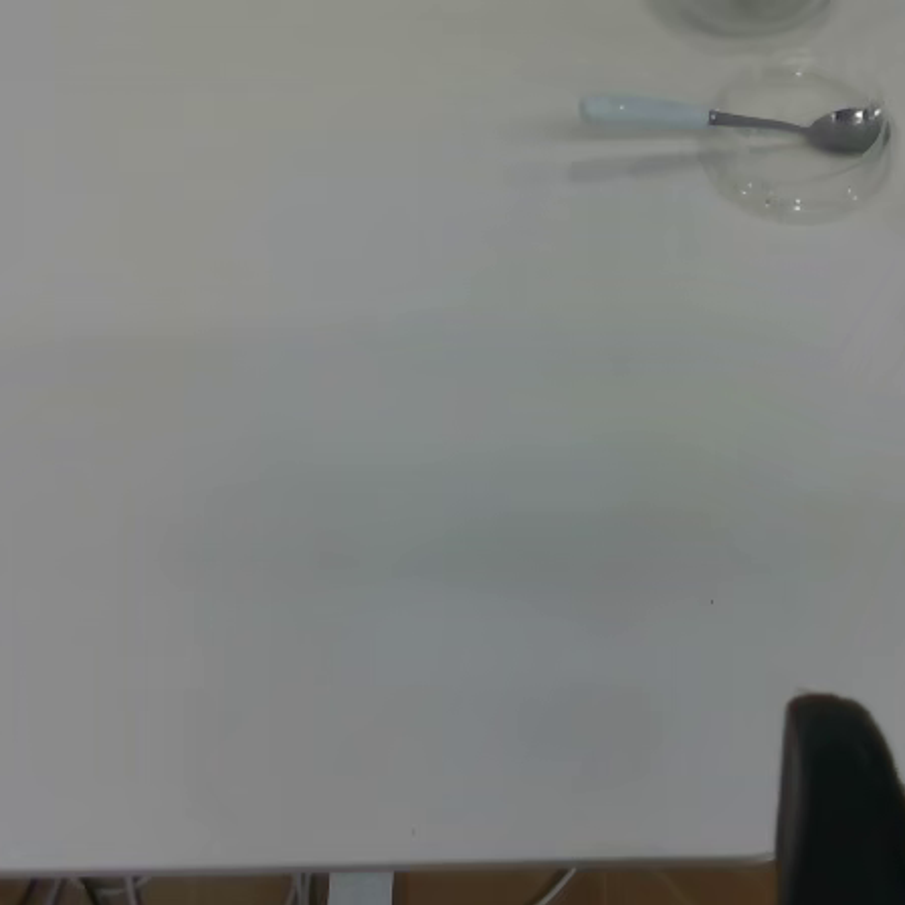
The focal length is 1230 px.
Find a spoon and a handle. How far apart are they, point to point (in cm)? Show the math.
Spoon: at (851, 130), depth ≈ 57.4 cm
Handle: at (600, 110), depth ≈ 58.0 cm
Offset in the image plane ≈ 11.6 cm
Depth offset = 58.0 - 57.4 = 0.6 cm
Distance = √(offset in the image plane² + depth offset²) = √(11.6² + 0.6²) = 11.6 cm
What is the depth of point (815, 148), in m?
0.572
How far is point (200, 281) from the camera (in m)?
0.544
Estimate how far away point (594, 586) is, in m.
0.483
